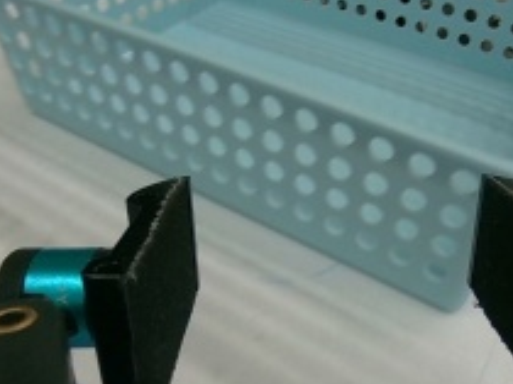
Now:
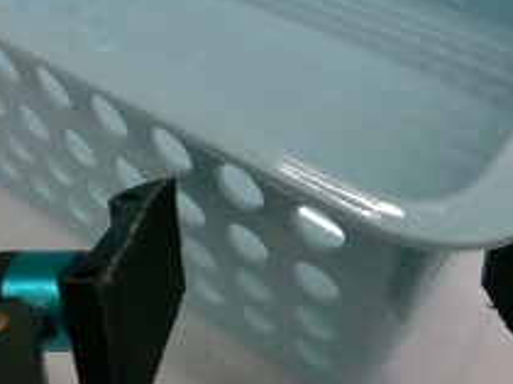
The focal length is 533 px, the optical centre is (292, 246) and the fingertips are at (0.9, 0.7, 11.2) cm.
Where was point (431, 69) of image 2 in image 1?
[471, 116]
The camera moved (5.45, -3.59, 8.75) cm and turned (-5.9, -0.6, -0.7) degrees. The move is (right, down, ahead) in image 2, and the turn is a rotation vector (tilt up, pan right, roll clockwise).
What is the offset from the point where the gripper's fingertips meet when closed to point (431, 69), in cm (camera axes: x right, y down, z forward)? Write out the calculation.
Same point in image 1: (471, 116)
Lens distortion: small
Without the rotation = (471, 116) rotated by (5.9, 0.6, 0.7) degrees = (485, 58)
Disparity in x = 485 − 431 = 54 px
Pixels from centre = 485 − 292 = 193 px
Depth = (focal length × move right − pixels from centre × move ahead) ÷ disparity = (533 × 5.45 − 193 × 8.75) ÷ 54 = (2904.85 − 1688.75) ÷ 54 = 1216.1 ÷ 54 = 22.5 cm
Right of the camera = (x − centre x) × depth ÷ focal length = (431 − 292) × 22.5 ÷ 533 = 5.9 cm
Down from the camera = (y − centre y) × depth ÷ focal length = (69 − 246) × 22.5 ÷ 533 = -7.5 cm
Offset = (right, down, depth) − fingertips = (5.9, -7.5, 22.5) − (0.9, 0.7, 11.2) = (5.0, -8.2, 11.3) cm
Between the fingers? no
